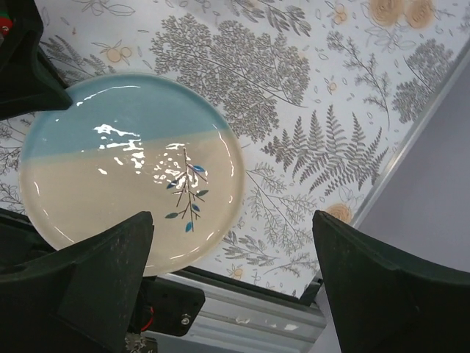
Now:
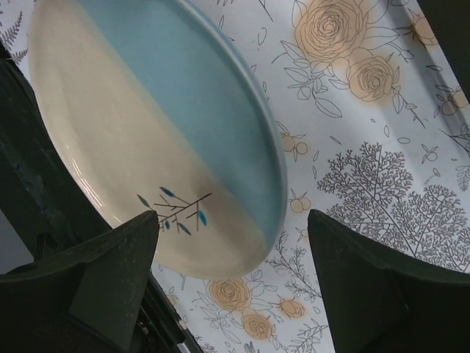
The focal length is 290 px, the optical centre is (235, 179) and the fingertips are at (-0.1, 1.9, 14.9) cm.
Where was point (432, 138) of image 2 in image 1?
out of view
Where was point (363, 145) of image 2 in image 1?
[162, 23]
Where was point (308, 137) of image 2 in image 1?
[124, 40]
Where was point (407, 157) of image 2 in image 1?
[193, 14]
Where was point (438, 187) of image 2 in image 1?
[225, 23]
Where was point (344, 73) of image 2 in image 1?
out of view
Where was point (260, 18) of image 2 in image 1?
out of view
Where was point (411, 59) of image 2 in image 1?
out of view
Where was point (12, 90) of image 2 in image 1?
out of view
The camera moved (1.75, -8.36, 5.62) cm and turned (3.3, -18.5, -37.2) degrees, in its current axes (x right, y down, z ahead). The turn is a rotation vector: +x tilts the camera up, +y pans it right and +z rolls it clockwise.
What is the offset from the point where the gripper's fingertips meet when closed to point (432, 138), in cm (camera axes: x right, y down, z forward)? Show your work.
Match in image 1: out of view, so can't triangulate
Depth ≈ 18.0 cm
Right of the camera ≈ 12.4 cm
Down from the camera ≈ -2.6 cm
From the fingertips = (right, down, depth) - fingertips = (12.4, -2.6, 18.0) - (-0.1, 1.9, 14.9) = (12.5, -4.5, 3.1) cm
Would the fingertips close on that exact spot? no
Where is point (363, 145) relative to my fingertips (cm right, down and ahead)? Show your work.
Match in image 1: (162, 23)
Lens distortion: small
Without the rotation = (162, 23) rotated by (-3.3, 18.5, 37.2) degrees = (355, 57)
Parallax in y = 57 - 145 = -88 px
Pixels from centre = 57 - 179 = -122 px
Depth = (focal length · move down - pixels from centre · move ahead) / parallax = (290 · (-8.36) - (-122) · 5.62) / (-88) = (-2424.4 - (-685.64)) / (-88) = -1738.76 / (-88) = 19.8 cm
Right of the camera = (x - centre x) · depth / focal length = (363 - 235) · 19.8 / 290 = 8.7 cm
Down from the camera = (y - centre y) · depth / focal length = (145 - 179) · 19.8 / 290 = -2.3 cm
From the fingertips = (right, down, depth) - fingertips = (8.7, -2.3, 19.8) - (-0.1, 1.9, 14.9) = (8.8, -4.2, 4.9) cm
Would the fingertips close on that exact spot? no
